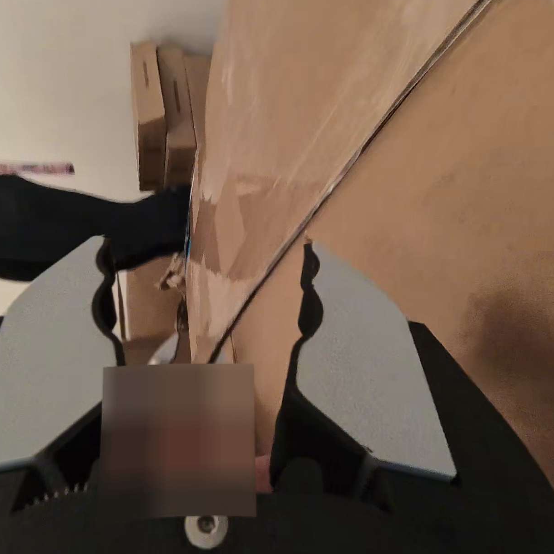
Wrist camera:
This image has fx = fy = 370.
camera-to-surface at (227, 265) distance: 35.9 centimetres
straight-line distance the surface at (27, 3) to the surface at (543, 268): 131.8 centimetres
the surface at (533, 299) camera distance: 11.8 centimetres
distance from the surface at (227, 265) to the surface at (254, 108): 14.7 centimetres
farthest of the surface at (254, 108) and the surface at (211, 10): the surface at (211, 10)
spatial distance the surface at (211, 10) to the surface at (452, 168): 123.0 centimetres
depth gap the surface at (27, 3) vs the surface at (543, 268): 76.8 centimetres
